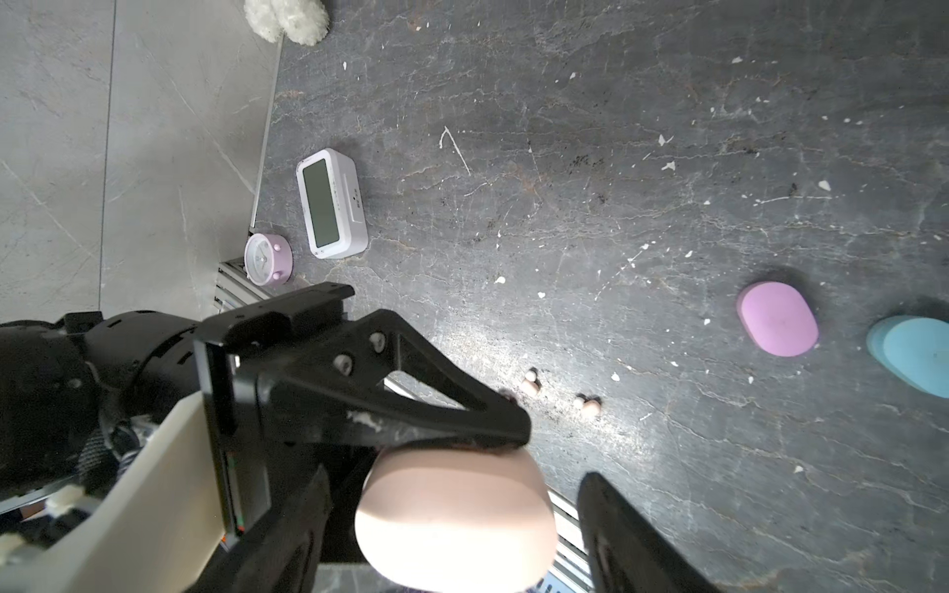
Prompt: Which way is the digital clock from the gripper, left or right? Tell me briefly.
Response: It's left for the digital clock.

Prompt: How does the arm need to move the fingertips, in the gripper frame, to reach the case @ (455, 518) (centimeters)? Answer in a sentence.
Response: Move the gripper 0.1 cm to the right, 0.3 cm down and 0.6 cm back.

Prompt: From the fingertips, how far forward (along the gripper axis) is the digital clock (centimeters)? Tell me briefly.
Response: Estimated 40.8 cm.

